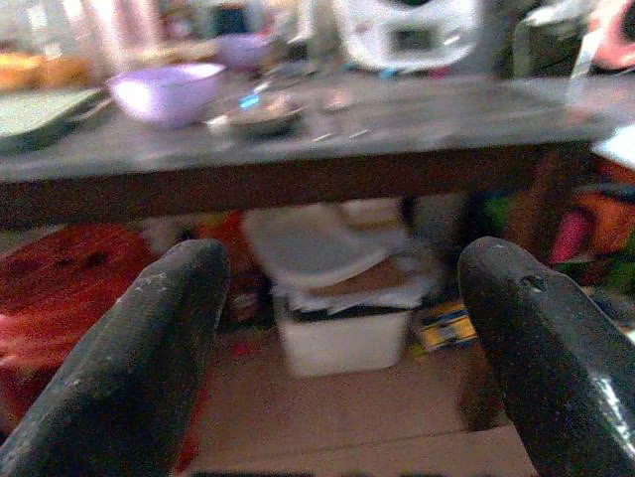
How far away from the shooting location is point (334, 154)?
0.47 meters

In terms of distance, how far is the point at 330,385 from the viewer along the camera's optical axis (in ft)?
3.35

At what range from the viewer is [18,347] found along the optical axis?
23.64 inches

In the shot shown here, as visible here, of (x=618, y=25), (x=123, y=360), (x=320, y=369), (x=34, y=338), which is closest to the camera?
(x=123, y=360)

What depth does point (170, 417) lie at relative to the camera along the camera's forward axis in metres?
0.07

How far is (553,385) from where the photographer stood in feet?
0.21

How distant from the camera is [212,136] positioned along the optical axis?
498mm

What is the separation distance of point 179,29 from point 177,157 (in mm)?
641

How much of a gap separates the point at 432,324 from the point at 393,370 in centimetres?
16.0

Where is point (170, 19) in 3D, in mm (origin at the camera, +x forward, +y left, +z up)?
(909, 348, 508)

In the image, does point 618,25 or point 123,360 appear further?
point 618,25

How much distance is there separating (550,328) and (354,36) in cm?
84.8

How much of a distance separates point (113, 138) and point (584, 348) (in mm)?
558

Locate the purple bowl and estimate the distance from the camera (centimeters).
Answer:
(164, 91), 47.3 centimeters

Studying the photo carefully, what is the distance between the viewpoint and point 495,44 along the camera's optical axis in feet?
3.18

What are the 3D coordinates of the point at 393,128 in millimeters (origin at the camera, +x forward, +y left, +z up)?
(515, -92, 144)

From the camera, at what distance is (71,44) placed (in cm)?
72.2

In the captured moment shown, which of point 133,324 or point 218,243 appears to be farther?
point 218,243
